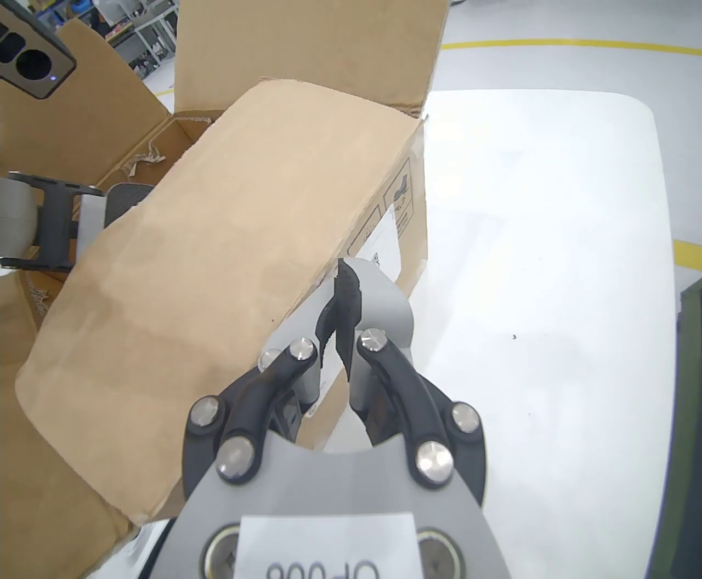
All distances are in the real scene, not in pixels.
(1) Straight-line distance, point <250, 34> to point <194, 369>?
Solution: 267 mm
(2) Of point <529, 313> and point <517, 18>, which lies nearer to the camera?
Solution: point <529, 313>
(3) Where along the depth axis is point <194, 369>, counting from the camera?
Solution: 114 mm
(4) Q: distance between point <529, 313> and point <415, 98>?
Solution: 201 mm
(5) Figure out whether point <457, 146> or point <250, 34> is nearer the camera.
Solution: point <250, 34>
(6) Which would the camera see as farther away: point <415, 98> or point <513, 145>?
Solution: point <513, 145>
